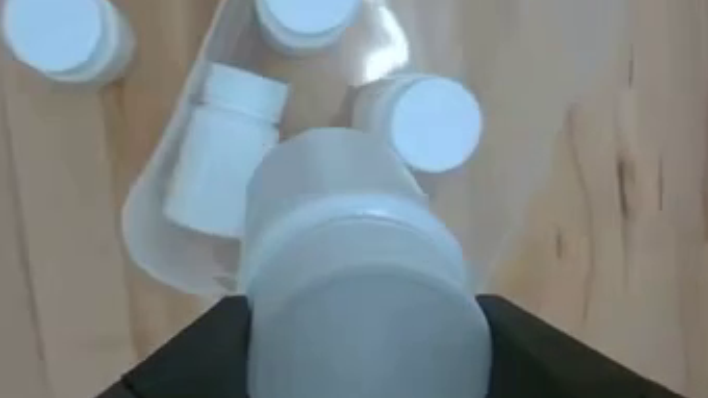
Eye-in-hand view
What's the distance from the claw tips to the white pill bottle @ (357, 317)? I'd put it at 16 millimetres.
